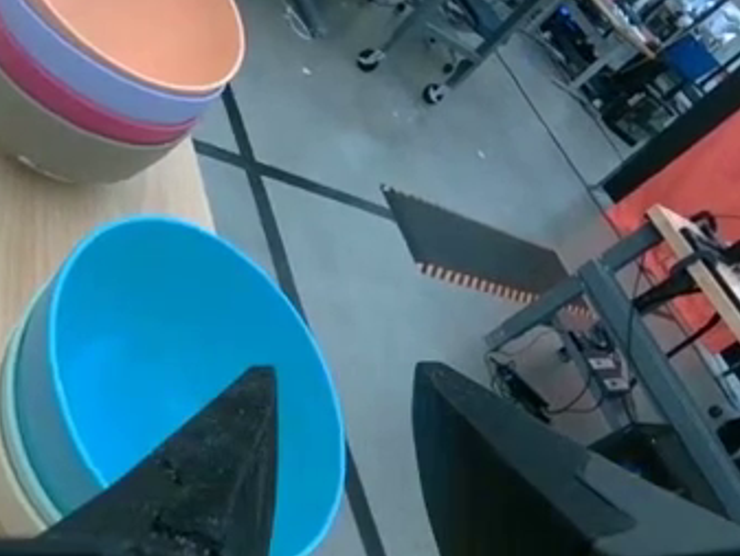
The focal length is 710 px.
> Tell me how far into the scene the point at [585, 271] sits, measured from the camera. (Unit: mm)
2748 millimetres.
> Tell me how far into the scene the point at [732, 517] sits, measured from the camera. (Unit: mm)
2144 millimetres.
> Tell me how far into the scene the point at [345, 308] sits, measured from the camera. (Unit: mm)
2424 millimetres.
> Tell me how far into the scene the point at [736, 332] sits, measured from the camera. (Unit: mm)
2368 millimetres.
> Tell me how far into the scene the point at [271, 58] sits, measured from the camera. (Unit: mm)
3222 millimetres.
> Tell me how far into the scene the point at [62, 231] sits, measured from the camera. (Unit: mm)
414 millimetres.
